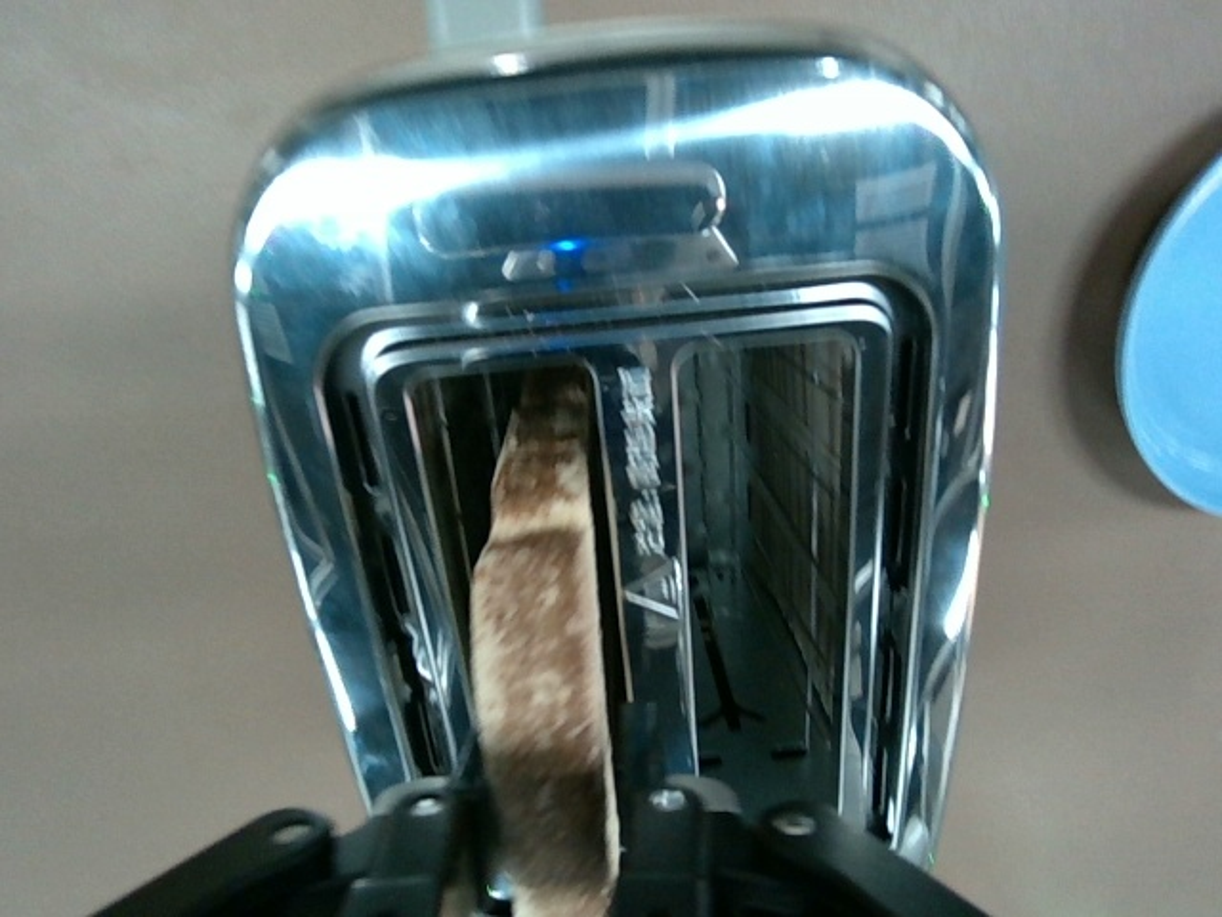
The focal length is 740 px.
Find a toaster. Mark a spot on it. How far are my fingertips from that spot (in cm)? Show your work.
Where the fingertips would meet: at (570, 746), depth ~ 16.4 cm
Toaster: at (736, 224), depth ~ 13.2 cm
Forward = object depth - fingertip depth = 13.2 - 16.4 = -3.2 cm
Right of the fingertips ~ 3.2 cm
Down from the fingertips ~ -10.6 cm
Straight-line distance = sqrt(forward**2 + right**2 + down**2) = sqrt((-3.2)**2 + 3.2**2 + (-10.6)**2) = 11.5 cm
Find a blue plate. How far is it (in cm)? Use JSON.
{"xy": [1169, 362], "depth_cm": 33.3}
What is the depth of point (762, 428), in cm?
19.9
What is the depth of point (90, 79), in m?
0.276
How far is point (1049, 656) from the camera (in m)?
0.406
